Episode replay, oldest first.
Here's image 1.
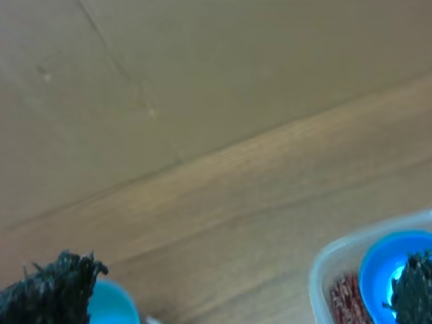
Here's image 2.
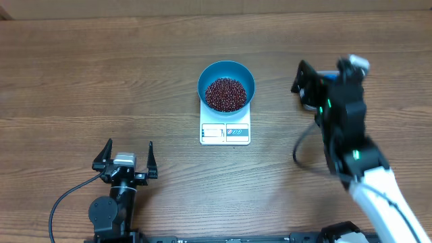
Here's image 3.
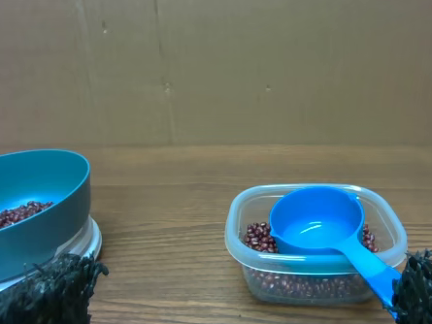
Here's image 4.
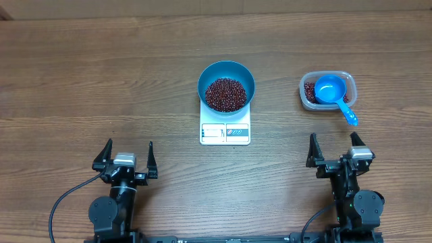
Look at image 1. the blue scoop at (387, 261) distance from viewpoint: 263 mm.
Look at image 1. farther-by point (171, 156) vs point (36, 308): 496 mm.
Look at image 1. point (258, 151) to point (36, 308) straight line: 459 mm.
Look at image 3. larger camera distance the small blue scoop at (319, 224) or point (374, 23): Point (374, 23).
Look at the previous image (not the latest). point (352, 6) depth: 500 mm.
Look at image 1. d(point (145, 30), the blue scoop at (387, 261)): 396 mm.
